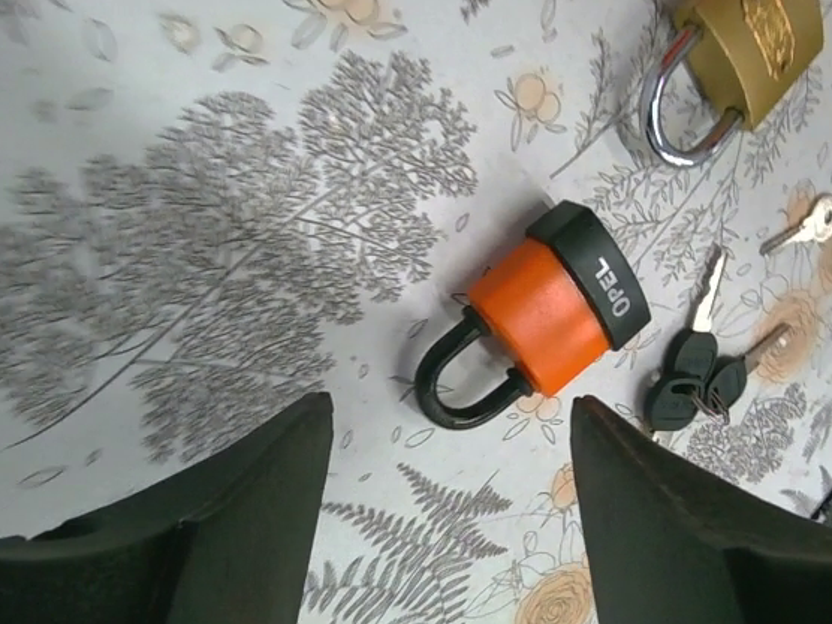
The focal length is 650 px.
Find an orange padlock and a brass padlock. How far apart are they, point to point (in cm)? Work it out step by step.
Orange padlock: pixel (557, 301), depth ≈ 18.1 cm
Brass padlock: pixel (745, 17), depth ≈ 18.8 cm
Difference across the image ≈ 10.1 cm
Depth difference = 18.8 - 18.1 = 0.7 cm
Straight-line distance = √(difference across the image² + depth difference²) = √(10.1² + 0.7²) = 10.1 cm
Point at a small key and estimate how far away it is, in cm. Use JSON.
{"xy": [729, 380], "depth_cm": 25.3}
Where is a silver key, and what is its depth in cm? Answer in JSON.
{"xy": [702, 320], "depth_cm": 24.0}
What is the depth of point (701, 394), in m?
0.241
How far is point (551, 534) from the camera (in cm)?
24.0
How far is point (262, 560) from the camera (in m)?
0.095
